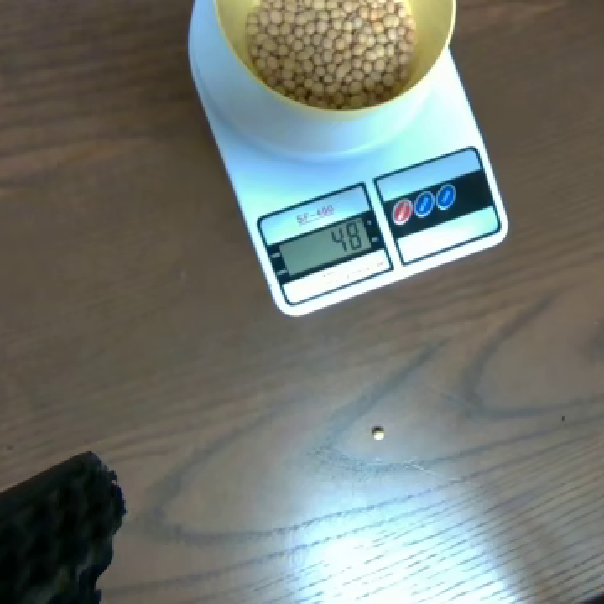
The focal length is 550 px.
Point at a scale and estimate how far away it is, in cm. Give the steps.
Position in the image: (369, 200)
Edge pixels: (224, 166), (460, 83)
Span in the image = √((460 - 224)² + (166 - 83)²) = 250 px
Real span ≈ 15.2 cm
Distance = focal length × real span / span in the image = 550 × 15.2 / 250 = 33.4 cm
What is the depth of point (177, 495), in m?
0.33
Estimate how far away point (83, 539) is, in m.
0.09
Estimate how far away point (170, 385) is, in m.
0.33
